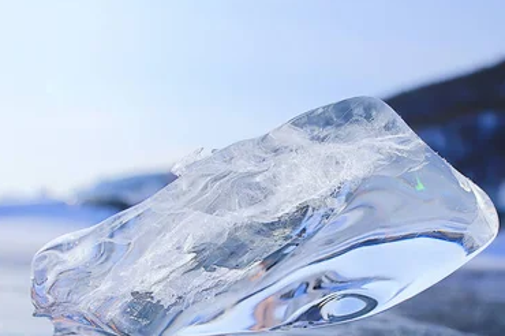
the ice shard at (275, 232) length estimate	20.0 centimetres
